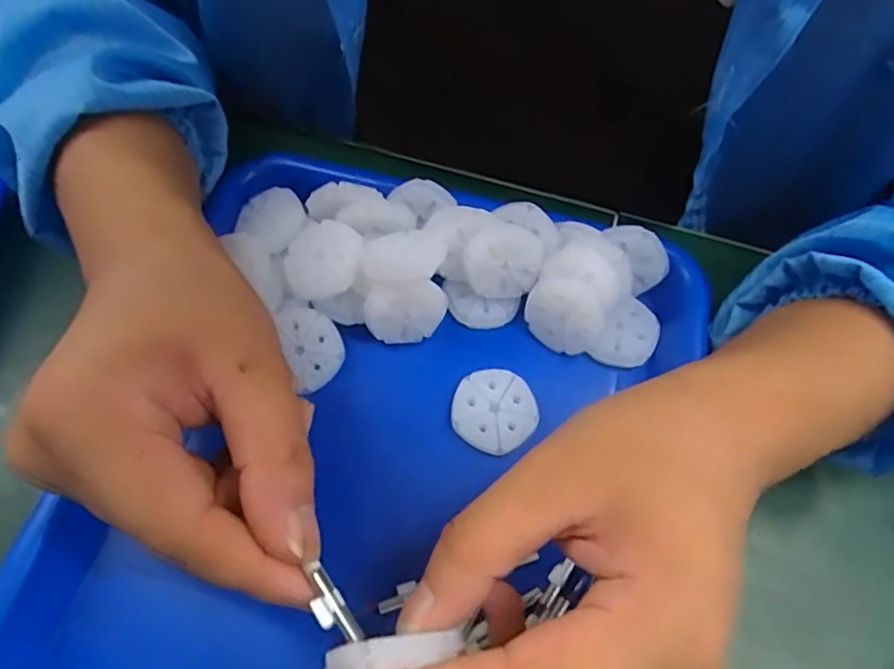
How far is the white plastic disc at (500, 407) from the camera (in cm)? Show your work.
Edges: (450, 414), (539, 414)
True size ≈ 4.1 cm
Size in the image = 539 - 450 = 89 px
Focal length ≈ 620 px
Distance from the camera = focal length · true size / size in the image = 620 · 4.1 / 89 = 28.6 cm
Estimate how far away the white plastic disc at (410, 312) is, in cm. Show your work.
Edges: (363, 308), (447, 308)
True size ≈ 3.9 cm
Size in the image = 447 - 363 = 84 px
Distance from the camera = focal length · true size / size in the image = 620 · 3.9 / 84 = 28.8 cm
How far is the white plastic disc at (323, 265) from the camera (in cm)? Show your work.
Edges: (323, 220), (323, 299)
True size ≈ 3.6 cm
Size in the image = 299 - 220 = 79 px
Distance from the camera = focal length · true size / size in the image = 620 · 3.6 / 79 = 28.3 cm
